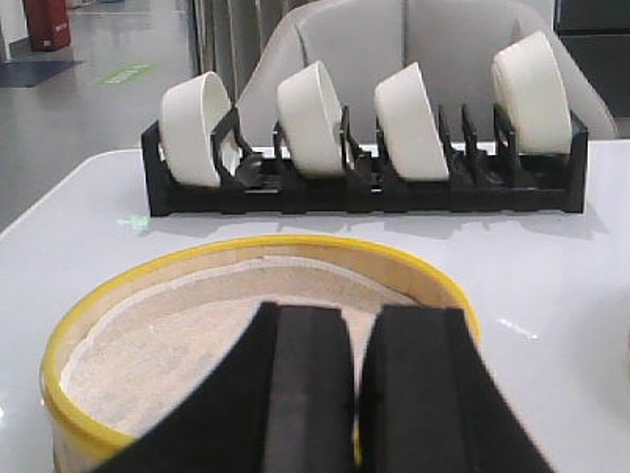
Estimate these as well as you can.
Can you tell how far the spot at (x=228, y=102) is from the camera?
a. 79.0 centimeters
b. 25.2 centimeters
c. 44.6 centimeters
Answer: a.
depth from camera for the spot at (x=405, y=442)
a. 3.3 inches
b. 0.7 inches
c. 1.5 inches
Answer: a.
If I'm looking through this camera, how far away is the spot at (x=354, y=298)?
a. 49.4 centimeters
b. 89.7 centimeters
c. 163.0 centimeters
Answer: a.
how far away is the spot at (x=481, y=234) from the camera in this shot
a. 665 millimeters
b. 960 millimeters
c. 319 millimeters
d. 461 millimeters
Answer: a.
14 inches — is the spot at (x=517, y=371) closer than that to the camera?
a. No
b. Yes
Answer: a.
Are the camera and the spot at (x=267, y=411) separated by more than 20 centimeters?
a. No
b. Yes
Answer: a.
